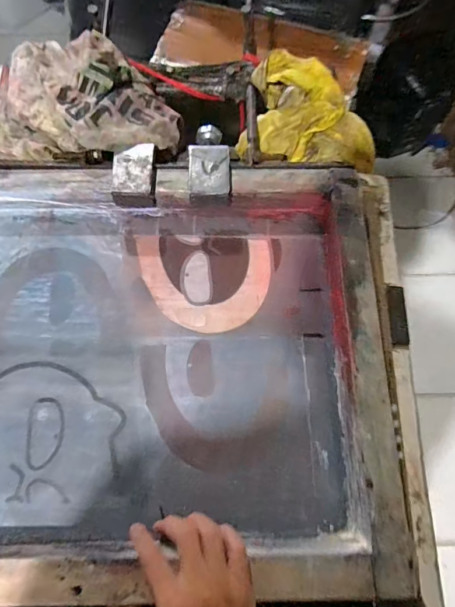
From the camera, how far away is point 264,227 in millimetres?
511

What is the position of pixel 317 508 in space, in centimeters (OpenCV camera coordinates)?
(9.6, 22.0, 40.8)

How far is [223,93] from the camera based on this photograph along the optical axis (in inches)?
22.74

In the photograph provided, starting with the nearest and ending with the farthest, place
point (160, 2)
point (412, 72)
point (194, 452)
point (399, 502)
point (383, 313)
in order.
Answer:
point (399, 502), point (194, 452), point (383, 313), point (160, 2), point (412, 72)

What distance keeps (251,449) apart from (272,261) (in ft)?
0.767

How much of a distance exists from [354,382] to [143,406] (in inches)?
9.44

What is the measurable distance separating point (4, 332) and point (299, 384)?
36.8cm

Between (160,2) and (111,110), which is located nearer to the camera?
(111,110)

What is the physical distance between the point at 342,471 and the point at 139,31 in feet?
3.416

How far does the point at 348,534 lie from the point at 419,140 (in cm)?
137.9

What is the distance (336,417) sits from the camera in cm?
43.7

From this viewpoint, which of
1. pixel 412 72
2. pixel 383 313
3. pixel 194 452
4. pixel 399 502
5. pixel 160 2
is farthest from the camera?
pixel 412 72

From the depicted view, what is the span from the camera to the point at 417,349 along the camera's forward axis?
1.323 meters

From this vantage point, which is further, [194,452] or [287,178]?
[287,178]

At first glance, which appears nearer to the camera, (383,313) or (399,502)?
(399,502)

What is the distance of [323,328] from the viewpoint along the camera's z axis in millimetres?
467

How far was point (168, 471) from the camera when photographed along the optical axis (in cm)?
42.0

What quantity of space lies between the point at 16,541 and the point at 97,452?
0.370 ft

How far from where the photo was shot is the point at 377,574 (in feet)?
1.171

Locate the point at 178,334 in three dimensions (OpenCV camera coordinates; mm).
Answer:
(-60, 38, 468)

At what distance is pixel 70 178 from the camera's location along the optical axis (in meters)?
0.498

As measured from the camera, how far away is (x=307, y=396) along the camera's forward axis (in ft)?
1.462

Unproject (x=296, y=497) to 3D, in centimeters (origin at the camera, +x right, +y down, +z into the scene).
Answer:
(7.5, 21.2, 41.5)
